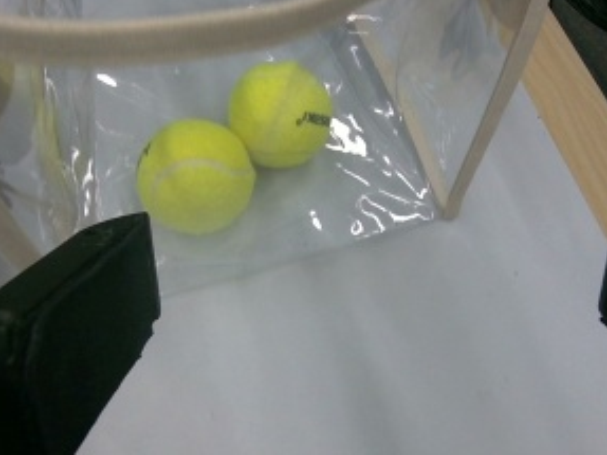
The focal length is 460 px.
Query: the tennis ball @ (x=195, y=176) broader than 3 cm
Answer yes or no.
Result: yes
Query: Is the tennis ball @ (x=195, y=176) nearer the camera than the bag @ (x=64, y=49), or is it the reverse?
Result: bag
